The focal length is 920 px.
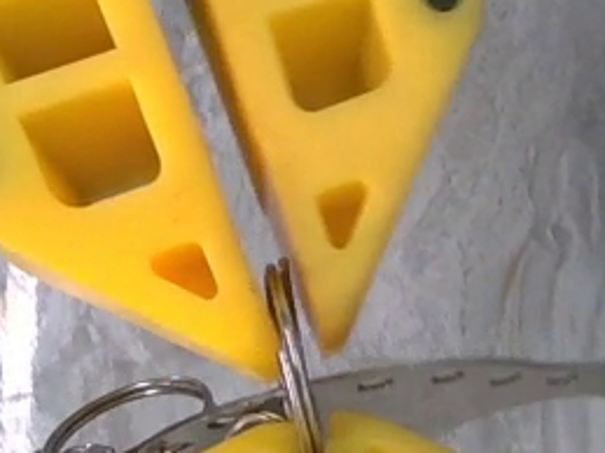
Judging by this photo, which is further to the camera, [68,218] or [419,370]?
[419,370]

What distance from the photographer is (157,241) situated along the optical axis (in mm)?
87

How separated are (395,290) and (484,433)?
0.051m

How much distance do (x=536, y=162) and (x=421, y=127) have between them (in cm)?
23.5

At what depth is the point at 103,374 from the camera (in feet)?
0.957

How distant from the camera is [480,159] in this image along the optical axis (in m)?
0.315

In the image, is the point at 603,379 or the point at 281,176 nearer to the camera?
the point at 281,176

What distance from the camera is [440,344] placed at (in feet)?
0.956

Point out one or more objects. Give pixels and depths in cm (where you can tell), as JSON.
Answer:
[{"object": "thin silvery wire keyring", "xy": [293, 351]}, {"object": "flat silvery metal blade", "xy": [582, 402], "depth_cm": 28.3}]

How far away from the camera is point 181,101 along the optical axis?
0.086m

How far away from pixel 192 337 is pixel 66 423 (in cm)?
20.6

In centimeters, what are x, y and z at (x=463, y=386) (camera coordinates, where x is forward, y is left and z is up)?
(28.6, -4.9, -4.8)

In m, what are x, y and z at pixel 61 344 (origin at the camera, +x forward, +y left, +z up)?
(0.296, 0.076, -0.037)

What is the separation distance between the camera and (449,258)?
30.2 cm

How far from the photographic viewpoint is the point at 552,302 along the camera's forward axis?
0.969 feet

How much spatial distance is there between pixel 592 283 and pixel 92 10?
0.793ft

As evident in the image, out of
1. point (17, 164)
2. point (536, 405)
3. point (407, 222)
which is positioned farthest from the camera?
point (407, 222)

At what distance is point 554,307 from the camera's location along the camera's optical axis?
29.5 centimetres
